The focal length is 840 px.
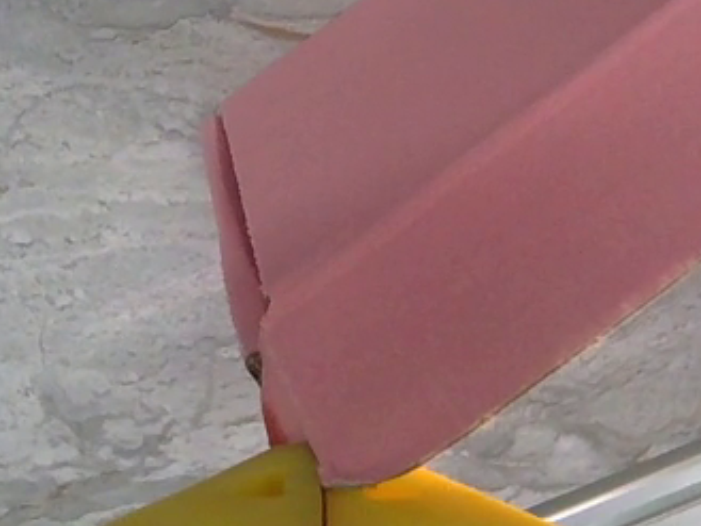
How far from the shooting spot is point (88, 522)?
0.850ft

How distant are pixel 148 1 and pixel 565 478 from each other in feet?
0.680

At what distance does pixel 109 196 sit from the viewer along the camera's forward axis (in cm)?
22.0

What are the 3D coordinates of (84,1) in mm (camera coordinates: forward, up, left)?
(198, 65, 66)

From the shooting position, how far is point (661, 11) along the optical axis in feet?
0.359

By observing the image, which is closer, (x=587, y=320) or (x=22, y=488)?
(x=587, y=320)

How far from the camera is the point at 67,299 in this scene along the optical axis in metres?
0.229

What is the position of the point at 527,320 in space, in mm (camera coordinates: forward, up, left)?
(95, -6, -20)

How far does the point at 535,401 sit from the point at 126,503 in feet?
0.435

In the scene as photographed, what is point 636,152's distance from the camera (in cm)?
10.2

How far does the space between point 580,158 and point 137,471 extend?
0.638 ft

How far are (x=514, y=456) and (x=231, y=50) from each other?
6.45 inches

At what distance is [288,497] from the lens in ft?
0.259

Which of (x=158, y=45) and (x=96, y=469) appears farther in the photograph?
(x=96, y=469)

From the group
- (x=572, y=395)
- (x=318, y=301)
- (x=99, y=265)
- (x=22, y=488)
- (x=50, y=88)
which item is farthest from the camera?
(x=572, y=395)

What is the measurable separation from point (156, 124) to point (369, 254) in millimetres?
134

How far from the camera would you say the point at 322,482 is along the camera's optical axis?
0.268ft

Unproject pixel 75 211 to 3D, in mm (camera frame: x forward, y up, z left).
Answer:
(219, 14, 73)

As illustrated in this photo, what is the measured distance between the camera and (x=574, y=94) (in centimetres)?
10.5

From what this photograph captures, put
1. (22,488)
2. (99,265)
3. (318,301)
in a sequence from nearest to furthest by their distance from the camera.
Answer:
(318,301)
(99,265)
(22,488)

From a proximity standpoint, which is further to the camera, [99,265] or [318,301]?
[99,265]

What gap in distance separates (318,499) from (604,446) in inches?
9.28

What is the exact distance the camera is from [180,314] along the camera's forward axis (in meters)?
0.238
